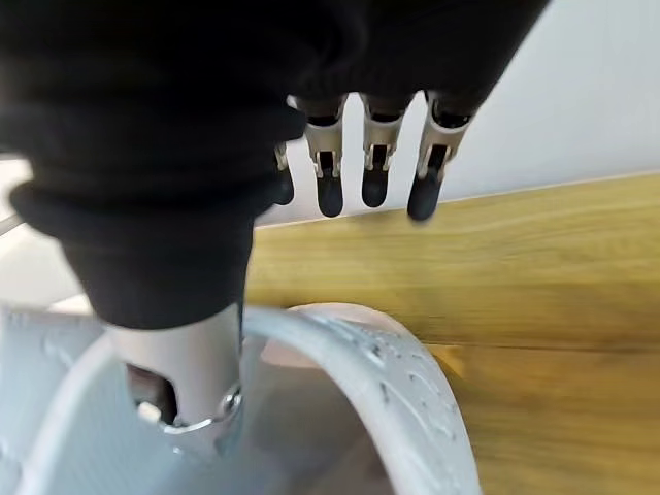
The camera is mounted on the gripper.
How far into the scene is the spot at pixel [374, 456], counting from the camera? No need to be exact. 12 cm.
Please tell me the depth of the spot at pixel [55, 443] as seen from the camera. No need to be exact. 10 cm.
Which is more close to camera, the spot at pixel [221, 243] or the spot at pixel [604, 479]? The spot at pixel [221, 243].
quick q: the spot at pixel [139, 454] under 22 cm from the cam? Yes.
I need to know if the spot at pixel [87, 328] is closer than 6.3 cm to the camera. No.
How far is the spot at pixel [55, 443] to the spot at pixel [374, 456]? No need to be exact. 11 cm.
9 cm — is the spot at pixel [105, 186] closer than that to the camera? Yes.
